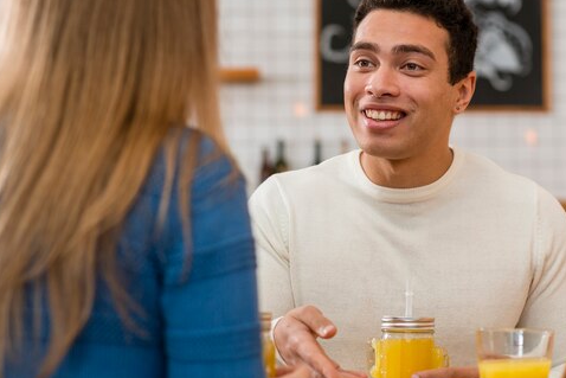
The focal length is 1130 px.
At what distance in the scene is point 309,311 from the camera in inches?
80.0

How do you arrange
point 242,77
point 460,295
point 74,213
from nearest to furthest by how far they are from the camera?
point 74,213
point 460,295
point 242,77

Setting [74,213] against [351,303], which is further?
[351,303]

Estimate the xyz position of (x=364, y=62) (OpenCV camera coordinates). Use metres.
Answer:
(0.17, -0.27, 2.43)

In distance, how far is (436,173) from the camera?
2.43 meters

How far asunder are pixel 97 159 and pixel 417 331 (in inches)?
34.6

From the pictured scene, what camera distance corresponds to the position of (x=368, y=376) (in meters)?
1.97

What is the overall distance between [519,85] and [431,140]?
2.33 m

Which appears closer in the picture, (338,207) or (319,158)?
(338,207)

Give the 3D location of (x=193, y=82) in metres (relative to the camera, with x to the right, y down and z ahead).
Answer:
(-0.10, -0.12, 1.25)

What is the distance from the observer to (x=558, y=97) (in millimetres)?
4644

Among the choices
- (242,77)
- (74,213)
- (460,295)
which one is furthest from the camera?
(242,77)

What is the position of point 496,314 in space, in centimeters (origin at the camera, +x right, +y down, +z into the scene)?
(44, 26, 229)

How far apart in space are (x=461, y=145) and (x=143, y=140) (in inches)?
139

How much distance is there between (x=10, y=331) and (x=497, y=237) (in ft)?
4.62

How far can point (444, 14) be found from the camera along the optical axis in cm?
244

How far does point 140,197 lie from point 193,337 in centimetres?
15

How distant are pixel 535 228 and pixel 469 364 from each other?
0.32 meters

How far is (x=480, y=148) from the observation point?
15.2 feet

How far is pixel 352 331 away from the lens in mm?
2319

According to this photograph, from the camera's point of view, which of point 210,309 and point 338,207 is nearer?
point 210,309

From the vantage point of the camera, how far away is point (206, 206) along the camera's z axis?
1182 mm

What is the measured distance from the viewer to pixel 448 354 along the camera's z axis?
221 cm
